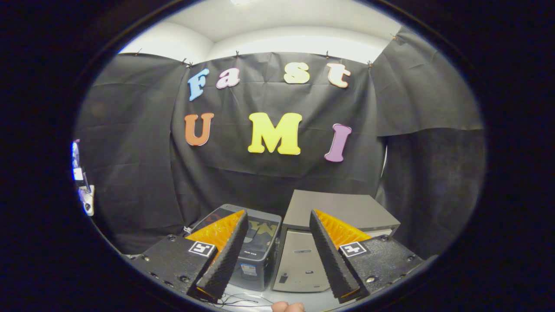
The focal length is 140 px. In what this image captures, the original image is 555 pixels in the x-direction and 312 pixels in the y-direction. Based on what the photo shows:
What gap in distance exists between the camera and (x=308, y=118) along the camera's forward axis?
35.84 inches

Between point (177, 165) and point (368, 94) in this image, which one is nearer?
point (368, 94)

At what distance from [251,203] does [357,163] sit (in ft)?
2.848

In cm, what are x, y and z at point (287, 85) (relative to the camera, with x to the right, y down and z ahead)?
(4.6, -61.6, 91.0)

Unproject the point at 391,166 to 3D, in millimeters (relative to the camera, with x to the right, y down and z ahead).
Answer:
(761, 68, 743)

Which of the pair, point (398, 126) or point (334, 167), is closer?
point (398, 126)

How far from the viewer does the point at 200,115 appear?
3.296 feet

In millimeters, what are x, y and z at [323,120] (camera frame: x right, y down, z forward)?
(289, -294, 910)

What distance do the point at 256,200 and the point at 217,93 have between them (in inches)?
41.65

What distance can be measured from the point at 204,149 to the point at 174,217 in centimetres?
83.1

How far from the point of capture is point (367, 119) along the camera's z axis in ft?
2.816

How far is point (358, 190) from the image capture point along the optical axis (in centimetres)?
90.3

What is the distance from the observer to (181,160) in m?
1.053

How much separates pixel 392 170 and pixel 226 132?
1.245 meters

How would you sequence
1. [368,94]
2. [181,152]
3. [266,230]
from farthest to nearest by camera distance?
[181,152] > [368,94] > [266,230]

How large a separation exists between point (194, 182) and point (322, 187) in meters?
1.079

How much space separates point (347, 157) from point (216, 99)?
1.152m

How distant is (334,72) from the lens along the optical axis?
2.791ft

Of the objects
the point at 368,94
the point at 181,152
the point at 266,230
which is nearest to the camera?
the point at 266,230

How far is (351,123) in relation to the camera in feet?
2.907

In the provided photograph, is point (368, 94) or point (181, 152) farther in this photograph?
point (181, 152)

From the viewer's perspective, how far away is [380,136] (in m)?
0.819

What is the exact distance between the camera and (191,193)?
3.542ft
